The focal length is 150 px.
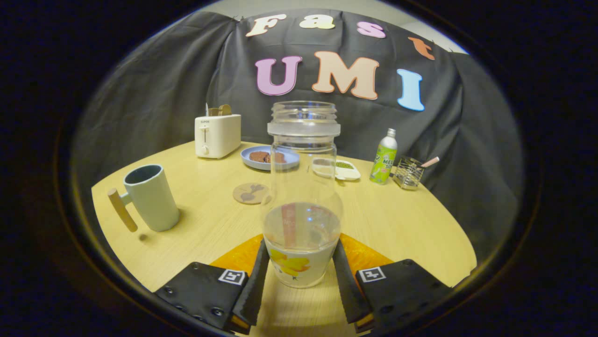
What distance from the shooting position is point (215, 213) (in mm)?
236

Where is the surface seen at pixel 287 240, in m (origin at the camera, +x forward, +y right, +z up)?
(0.090, -0.010, -0.049)

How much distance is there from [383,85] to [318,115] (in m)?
0.802

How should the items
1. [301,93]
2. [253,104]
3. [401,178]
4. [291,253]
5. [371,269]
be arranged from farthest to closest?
[253,104]
[301,93]
[401,178]
[291,253]
[371,269]

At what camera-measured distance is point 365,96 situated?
2.054 feet

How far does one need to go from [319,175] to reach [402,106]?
82.4cm

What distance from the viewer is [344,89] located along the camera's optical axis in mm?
636

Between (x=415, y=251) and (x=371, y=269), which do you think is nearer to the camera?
(x=371, y=269)

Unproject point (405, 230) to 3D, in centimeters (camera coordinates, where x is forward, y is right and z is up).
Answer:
(24.0, 20.9, -12.9)

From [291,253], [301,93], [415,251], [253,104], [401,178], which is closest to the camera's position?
[291,253]

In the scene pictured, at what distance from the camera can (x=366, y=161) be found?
646 millimetres

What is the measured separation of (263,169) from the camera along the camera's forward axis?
1.366 ft

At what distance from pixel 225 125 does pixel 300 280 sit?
1.710ft

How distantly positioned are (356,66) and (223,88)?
0.824m

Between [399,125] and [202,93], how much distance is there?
4.029 ft

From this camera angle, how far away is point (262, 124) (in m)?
0.826

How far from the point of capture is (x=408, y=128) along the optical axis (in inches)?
24.64

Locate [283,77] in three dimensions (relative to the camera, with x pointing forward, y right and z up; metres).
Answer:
(0.668, -0.103, 0.607)

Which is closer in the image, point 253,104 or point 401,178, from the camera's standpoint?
point 401,178

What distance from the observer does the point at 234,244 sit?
182 mm

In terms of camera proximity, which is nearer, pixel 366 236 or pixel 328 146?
pixel 328 146

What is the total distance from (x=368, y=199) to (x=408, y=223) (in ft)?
0.402

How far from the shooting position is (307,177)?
3.30 inches
